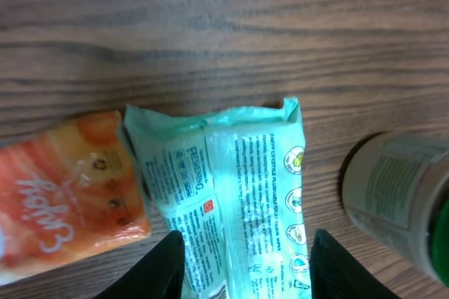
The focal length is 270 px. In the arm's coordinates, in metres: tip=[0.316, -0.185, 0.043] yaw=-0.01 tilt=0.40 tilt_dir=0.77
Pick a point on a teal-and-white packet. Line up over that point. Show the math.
Teal-and-white packet: pixel (219, 158)
Going straight down, the gripper lands at: (220, 208)
Offset right in the picture ≈ 0.000 m
Offset up in the picture ≈ 0.025 m
Picture right, in the arm's axes = (cos(yaw), sin(yaw)) = (cos(-0.01), sin(-0.01)) = (1.000, -0.010)
Picture up, in the arm's axes = (-sin(yaw), cos(yaw)) = (0.010, 1.000)
Move = offset right · picture right + offset up · picture up = 0.000 · (1.000, -0.010) + 0.025 · (0.010, 1.000) = (0.000, 0.025) m
New position = tip + move = (0.316, -0.185) + (0.000, 0.025) = (0.316, -0.160) m
Distance to move = √(0.000² + 0.025²) = 0.025 m
Lined up to begin with (within 0.02 m)? 0.025 ≥ 0.02, so no
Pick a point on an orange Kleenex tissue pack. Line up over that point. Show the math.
Orange Kleenex tissue pack: pixel (62, 211)
Going straight down, the gripper lands at: (220, 208)
Offset right in the picture ≈ -0.065 m
Offset up in the picture ≈ 0.006 m
Picture right, in the arm's axes = (cos(yaw), sin(yaw)) = (cos(-0.01), sin(-0.01)) = (1.000, -0.010)
Picture up, in the arm's axes = (-sin(yaw), cos(yaw)) = (0.010, 1.000)
Move = offset right · picture right + offset up · picture up = -0.065 · (1.000, -0.010) + 0.006 · (0.010, 1.000) = (-0.065, 0.007) m
New position = tip + move = (0.316, -0.185) + (-0.065, 0.007) = (0.251, -0.178) m
Distance to move = √((-0.065)² + 0.007²) = 0.065 m
Lined up to begin with (within 0.02 m)? 0.065 ≥ 0.02, so no
